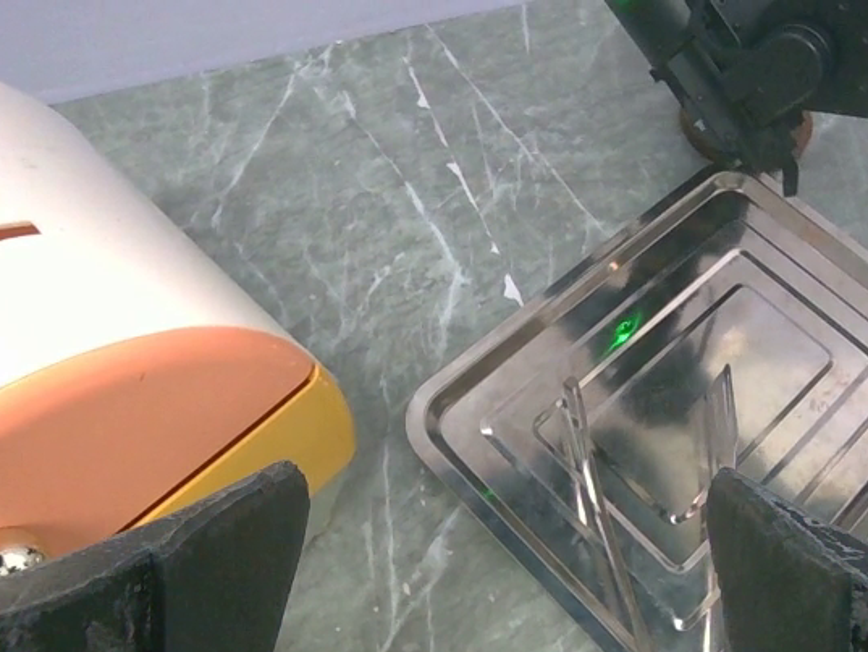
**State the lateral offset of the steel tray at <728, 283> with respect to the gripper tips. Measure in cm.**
From here, 14.6 cm to the right.

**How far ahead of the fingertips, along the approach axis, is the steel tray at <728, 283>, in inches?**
About 12.0 in.

